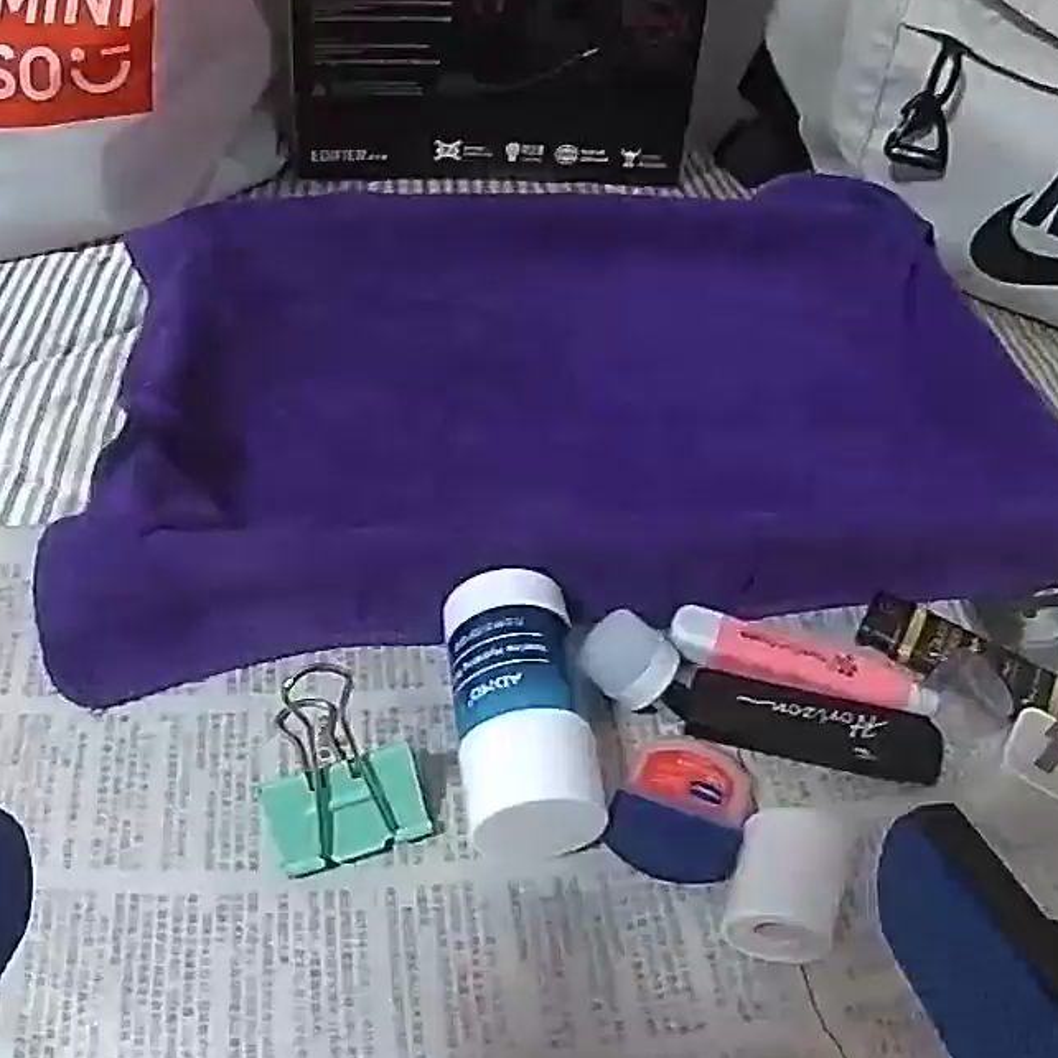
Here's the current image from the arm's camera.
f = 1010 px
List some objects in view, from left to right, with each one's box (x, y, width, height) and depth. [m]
- green binder clip: [257, 662, 176, 215], 0.257 m
- white pill bottle: [443, 569, 165, 298], 0.241 m
- white plastic cap: [458, 709, 150, 159], 0.241 m
- white plastic cap: [578, 610, 103, 100], 0.284 m
- black tube: [662, 669, 282, 117], 0.284 m
- pink tube: [671, 606, 265, 108], 0.296 m
- white plastic cap: [671, 606, 57, 60], 0.301 m

